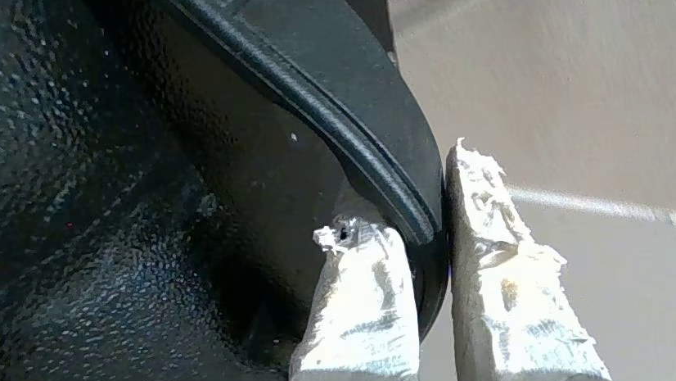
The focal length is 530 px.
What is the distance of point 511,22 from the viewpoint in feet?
0.87

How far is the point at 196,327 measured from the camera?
12.3cm

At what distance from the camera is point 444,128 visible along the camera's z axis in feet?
1.23

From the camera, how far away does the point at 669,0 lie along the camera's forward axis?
0.22 meters

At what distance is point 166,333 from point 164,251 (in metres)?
0.02

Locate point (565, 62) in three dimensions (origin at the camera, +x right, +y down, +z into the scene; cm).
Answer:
(12.4, -7.0, 27.9)

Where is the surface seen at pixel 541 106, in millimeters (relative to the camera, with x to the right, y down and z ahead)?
(127, -52, 319)

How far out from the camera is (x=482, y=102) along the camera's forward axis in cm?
33.4

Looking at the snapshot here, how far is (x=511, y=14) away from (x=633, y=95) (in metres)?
0.09

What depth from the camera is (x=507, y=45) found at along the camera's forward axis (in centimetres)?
28.2

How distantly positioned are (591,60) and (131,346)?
0.848 ft

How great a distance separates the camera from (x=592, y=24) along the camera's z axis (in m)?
0.25

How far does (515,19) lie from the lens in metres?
0.26

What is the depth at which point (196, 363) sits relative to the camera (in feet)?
0.41

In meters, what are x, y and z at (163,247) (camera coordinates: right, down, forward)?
(-0.037, 0.012, 0.115)
